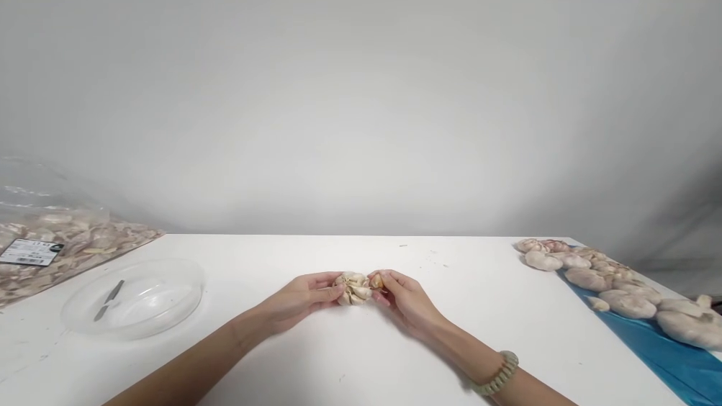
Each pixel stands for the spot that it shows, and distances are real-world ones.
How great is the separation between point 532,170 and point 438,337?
3.501 feet

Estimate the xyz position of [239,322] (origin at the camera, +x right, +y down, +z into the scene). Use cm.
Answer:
(-13.3, 17.6, 22.8)

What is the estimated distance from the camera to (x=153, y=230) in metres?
0.457

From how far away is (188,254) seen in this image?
418 millimetres

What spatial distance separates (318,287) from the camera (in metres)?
0.317

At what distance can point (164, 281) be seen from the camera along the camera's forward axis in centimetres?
34.7

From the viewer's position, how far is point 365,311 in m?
0.332

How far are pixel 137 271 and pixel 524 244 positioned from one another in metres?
0.792

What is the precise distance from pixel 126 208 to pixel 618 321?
1028mm

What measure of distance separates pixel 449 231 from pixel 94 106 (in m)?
1.130

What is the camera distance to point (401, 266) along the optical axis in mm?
451

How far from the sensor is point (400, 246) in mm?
514

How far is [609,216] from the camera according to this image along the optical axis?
1201 mm

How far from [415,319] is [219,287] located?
308 mm

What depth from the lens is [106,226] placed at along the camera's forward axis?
0.380 metres

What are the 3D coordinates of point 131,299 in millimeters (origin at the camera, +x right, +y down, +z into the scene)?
(-348, 194, 305)

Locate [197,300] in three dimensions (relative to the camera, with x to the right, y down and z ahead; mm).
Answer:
(-245, 194, 310)

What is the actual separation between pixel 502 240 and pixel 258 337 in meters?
0.605
